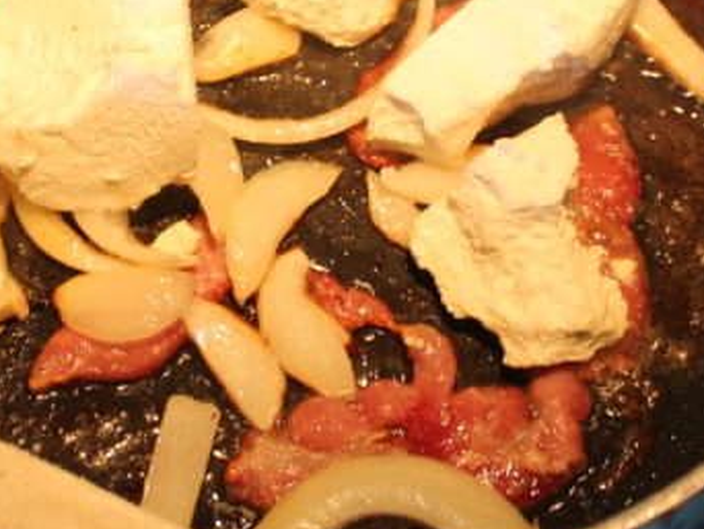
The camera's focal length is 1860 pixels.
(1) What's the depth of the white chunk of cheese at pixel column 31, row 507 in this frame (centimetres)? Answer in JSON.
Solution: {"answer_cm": 35}
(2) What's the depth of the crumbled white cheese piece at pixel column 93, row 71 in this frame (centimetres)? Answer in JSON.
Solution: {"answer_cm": 39}
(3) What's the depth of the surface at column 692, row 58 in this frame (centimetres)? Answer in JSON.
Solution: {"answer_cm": 43}
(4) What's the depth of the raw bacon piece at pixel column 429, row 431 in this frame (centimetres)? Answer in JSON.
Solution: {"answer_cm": 38}
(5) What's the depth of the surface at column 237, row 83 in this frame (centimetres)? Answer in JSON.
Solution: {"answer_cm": 43}
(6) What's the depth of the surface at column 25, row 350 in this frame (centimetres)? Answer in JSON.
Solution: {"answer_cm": 39}
